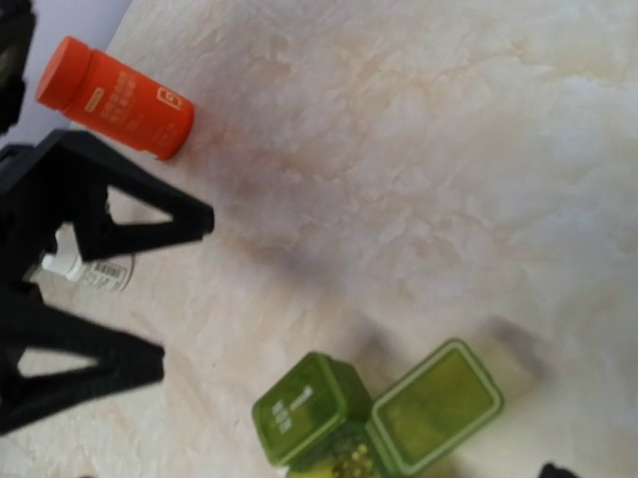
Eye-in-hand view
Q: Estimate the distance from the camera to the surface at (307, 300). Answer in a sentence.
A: As far as I can tell, the surface at (307, 300) is 22.8 cm from the camera.
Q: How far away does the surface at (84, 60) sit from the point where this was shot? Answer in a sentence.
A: In camera coordinates, the surface at (84, 60) has a depth of 31.0 cm.
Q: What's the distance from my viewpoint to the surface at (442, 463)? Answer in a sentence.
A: From the viewpoint of this photo, the surface at (442, 463) is 15.9 cm away.
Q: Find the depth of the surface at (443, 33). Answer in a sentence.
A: The estimated depth of the surface at (443, 33) from the camera is 22.4 cm.
